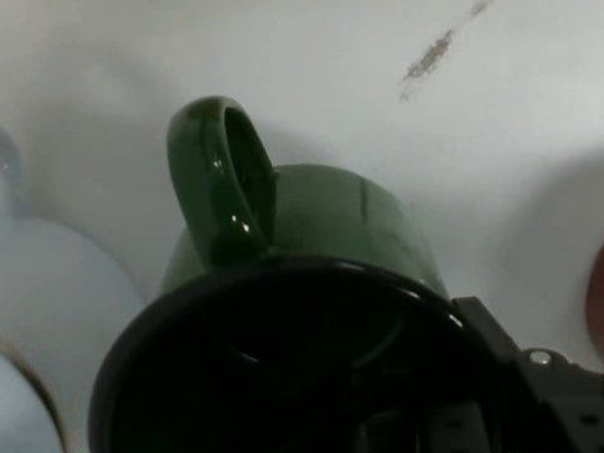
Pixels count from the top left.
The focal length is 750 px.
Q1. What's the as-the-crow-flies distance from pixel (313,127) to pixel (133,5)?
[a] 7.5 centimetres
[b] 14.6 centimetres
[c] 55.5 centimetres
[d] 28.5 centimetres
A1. a

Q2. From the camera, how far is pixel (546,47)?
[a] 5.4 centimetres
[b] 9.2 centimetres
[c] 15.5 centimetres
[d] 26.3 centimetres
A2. d

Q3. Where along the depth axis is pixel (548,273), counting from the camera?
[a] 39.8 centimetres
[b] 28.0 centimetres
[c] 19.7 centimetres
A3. b

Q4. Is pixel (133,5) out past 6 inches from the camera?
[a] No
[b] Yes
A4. b

